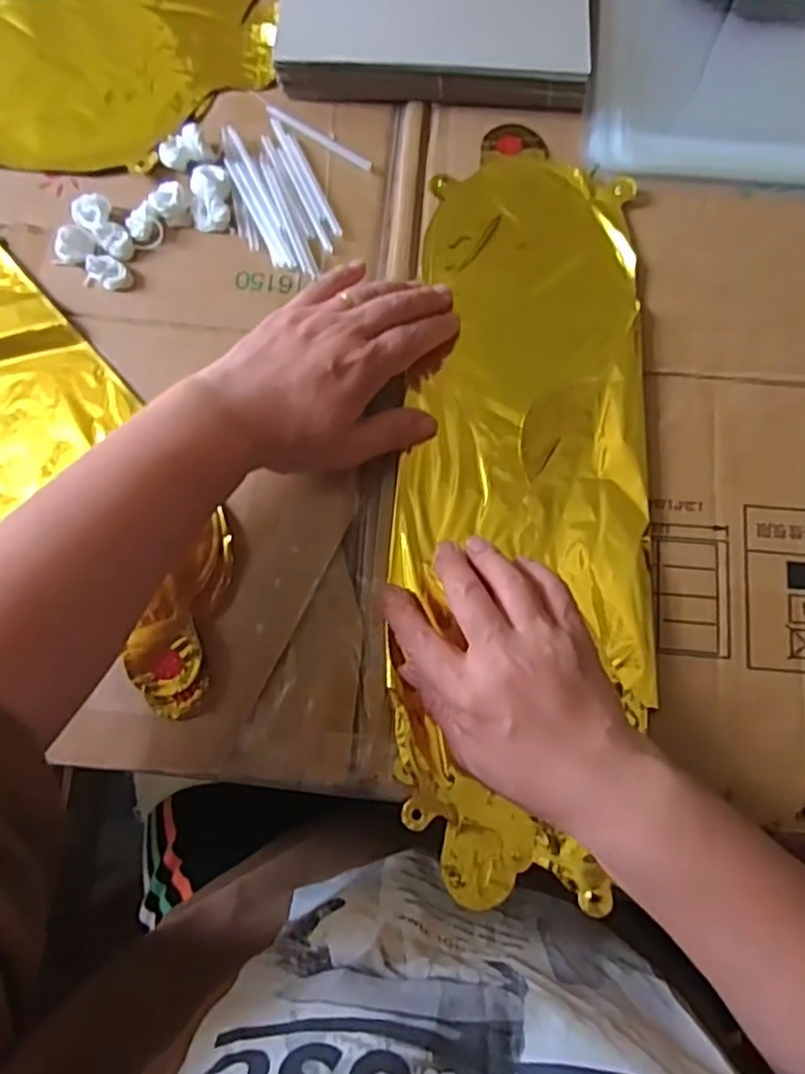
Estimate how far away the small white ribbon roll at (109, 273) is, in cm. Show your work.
Endpoints: (84, 264), (134, 282)
Real size ≈ 3.1 cm
Size in pixels = √((134 - 84)² + (282 - 264)²) = 53 px
Focal length ≈ 710 px
Depth = focal length · real size / size in pixels = 710 · 3.1 / 53 = 41.5 cm
